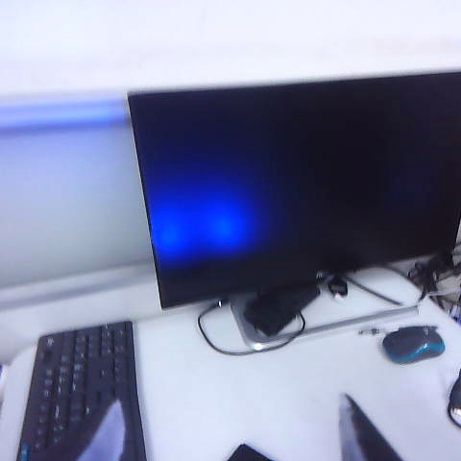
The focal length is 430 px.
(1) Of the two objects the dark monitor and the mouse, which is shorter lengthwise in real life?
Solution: The mouse.
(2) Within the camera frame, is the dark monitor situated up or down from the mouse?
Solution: Up.
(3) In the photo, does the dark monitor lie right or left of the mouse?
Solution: Left.
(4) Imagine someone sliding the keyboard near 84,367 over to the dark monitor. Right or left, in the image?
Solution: Right.
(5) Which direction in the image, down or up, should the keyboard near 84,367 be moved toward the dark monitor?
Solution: Up.
